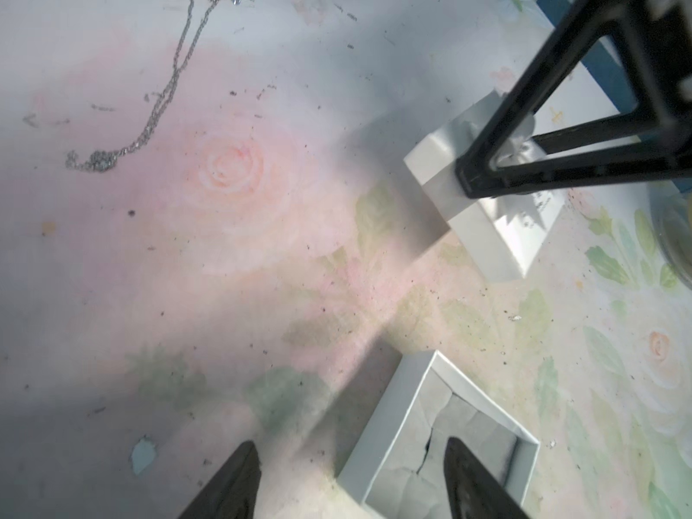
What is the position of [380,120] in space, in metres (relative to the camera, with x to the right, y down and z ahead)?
(0.025, -0.094, 0.217)

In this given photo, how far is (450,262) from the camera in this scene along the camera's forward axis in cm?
19.7

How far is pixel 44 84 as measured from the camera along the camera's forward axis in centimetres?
15.2

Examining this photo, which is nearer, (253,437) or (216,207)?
(253,437)

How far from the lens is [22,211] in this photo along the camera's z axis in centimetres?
13.1

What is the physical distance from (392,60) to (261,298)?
20.7 centimetres

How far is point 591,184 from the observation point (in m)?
0.099

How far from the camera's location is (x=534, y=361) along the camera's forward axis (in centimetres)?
19.4

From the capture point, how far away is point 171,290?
0.138 metres

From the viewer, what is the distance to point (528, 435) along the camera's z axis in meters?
0.152

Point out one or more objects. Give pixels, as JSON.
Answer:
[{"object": "chain", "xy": [160, 103]}]

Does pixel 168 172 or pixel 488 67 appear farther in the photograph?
pixel 488 67

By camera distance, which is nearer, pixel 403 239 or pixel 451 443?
pixel 451 443

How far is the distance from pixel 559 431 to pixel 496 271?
0.413 ft

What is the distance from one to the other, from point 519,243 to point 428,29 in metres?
0.229

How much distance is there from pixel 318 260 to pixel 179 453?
10.4cm

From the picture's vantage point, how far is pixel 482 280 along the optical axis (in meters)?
0.200

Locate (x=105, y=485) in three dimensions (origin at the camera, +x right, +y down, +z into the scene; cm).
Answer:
(-9.3, 8.2, 10.9)
